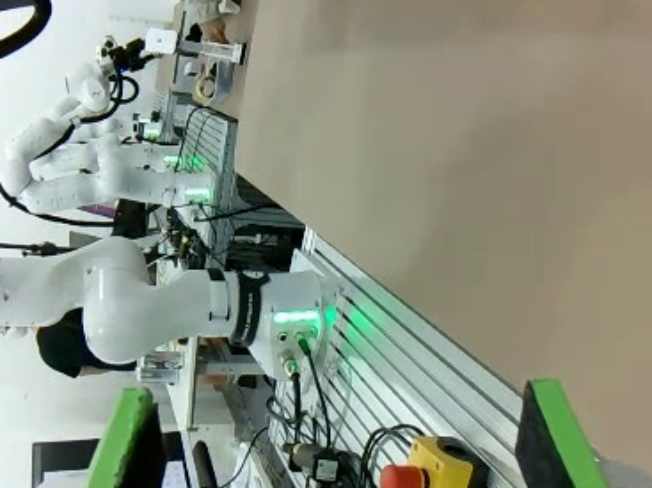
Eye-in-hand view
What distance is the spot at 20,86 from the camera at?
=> Approximately 4.898 m
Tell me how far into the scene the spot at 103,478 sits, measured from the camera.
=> Approximately 0.107 m
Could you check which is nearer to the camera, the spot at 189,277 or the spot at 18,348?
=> The spot at 189,277
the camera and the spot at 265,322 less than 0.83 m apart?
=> No
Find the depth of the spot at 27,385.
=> Approximately 4.689 m
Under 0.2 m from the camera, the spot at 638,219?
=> No
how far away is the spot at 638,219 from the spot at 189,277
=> Approximately 0.809 m
